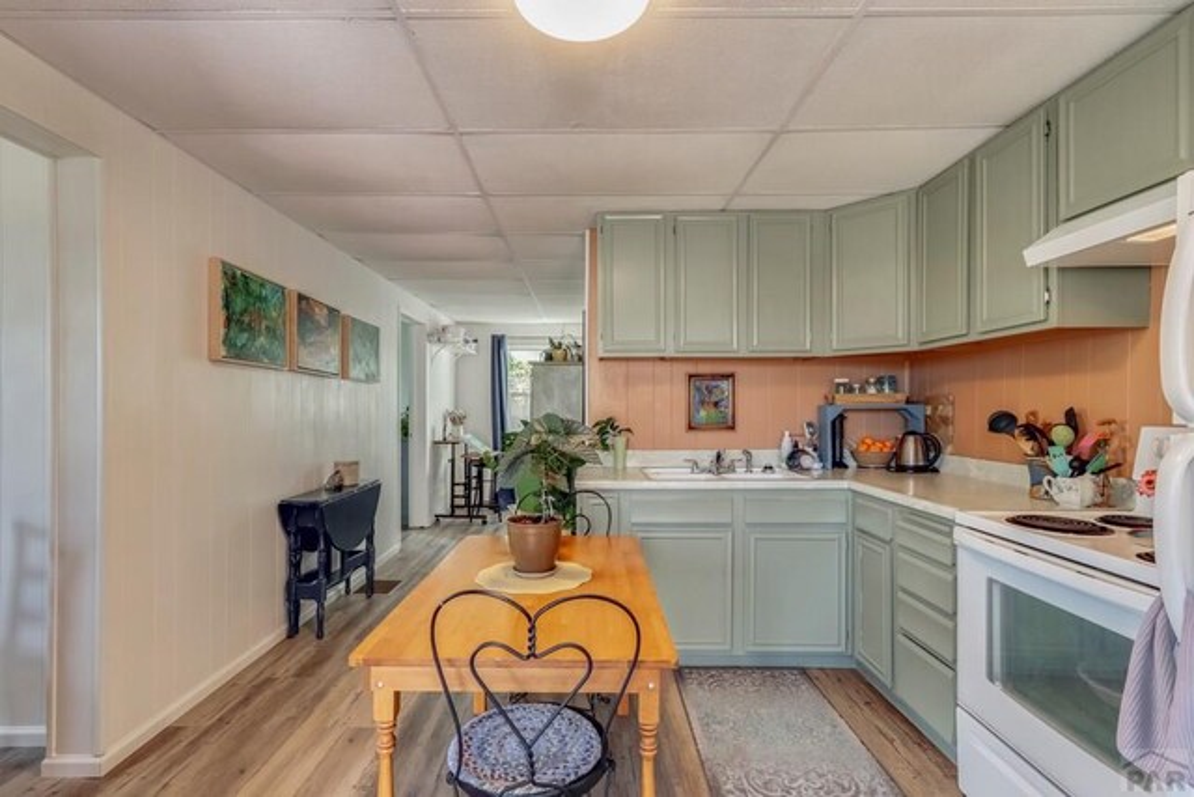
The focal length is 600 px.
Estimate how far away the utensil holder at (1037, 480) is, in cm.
225.8
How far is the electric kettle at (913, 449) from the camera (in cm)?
306.6
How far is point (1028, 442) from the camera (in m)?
2.348
